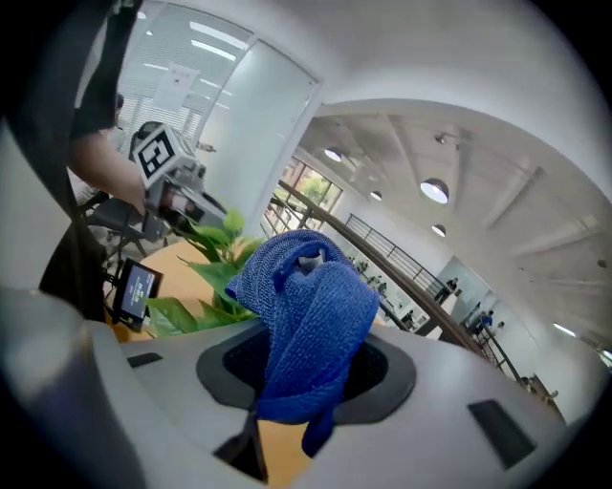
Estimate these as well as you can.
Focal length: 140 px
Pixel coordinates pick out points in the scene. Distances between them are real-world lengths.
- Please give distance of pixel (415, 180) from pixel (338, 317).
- 5.547 m.
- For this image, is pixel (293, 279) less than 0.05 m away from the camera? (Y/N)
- N.
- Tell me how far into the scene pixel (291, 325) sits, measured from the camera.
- 0.072 m.
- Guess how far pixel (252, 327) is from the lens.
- 0.077 m.
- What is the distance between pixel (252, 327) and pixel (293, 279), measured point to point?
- 0.038 m.
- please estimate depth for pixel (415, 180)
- 3.810 m.
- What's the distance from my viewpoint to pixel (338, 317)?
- 0.065 m.
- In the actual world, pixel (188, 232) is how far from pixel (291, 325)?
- 0.184 m.
